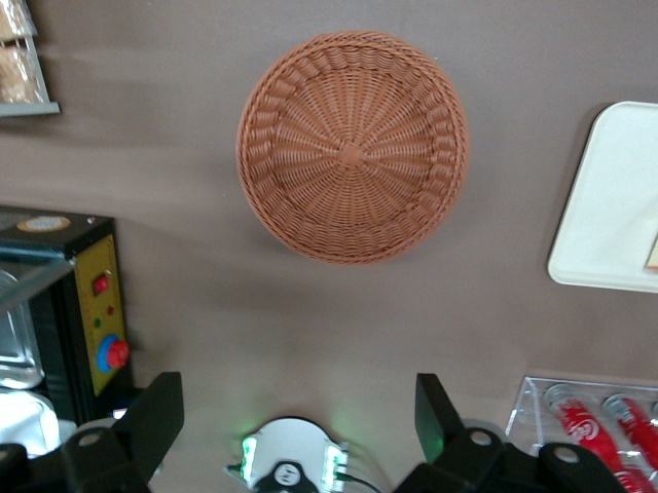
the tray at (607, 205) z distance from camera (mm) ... 573
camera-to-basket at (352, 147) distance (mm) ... 543
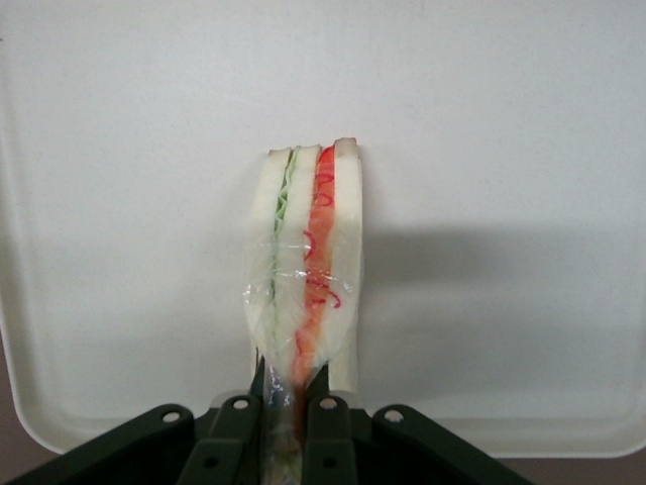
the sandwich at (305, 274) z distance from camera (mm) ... 146
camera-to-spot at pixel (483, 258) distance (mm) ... 217
